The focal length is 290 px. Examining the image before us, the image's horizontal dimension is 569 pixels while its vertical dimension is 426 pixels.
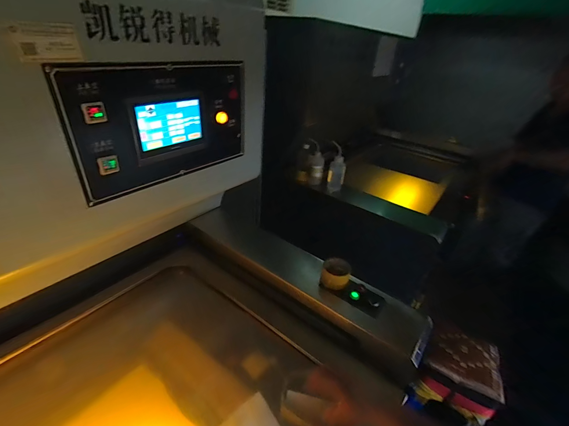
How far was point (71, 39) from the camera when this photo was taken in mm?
454

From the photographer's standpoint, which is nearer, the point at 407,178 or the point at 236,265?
the point at 236,265

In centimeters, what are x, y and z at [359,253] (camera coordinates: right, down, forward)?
(43.6, 23.4, 165.0)

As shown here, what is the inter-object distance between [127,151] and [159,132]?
0.273 feet

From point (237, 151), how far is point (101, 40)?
41.0 cm

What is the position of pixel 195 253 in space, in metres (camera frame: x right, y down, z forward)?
(-0.326, 0.149, 1.042)

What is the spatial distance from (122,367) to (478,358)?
4.542 ft

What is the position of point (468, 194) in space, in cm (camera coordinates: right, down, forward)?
(117.1, -11.5, 181.3)

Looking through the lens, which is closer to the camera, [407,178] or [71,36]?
[71,36]

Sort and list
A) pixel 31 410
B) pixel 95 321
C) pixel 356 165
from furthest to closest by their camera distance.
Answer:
1. pixel 356 165
2. pixel 95 321
3. pixel 31 410

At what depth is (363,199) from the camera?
1.500 metres

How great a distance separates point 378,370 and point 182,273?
0.696 m

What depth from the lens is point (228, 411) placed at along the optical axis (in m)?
0.794

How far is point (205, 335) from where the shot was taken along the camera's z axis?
0.966 meters

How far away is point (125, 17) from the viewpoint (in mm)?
502

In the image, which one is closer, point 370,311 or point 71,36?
point 71,36

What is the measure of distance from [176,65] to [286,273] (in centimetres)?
113.8

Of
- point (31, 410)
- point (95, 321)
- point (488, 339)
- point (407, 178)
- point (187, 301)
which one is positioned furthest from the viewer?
point (407, 178)

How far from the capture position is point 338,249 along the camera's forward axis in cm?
179.3

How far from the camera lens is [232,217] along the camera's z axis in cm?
156.5

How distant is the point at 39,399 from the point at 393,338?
91.6cm

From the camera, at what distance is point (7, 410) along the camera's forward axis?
0.687 m

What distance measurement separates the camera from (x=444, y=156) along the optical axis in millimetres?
2384
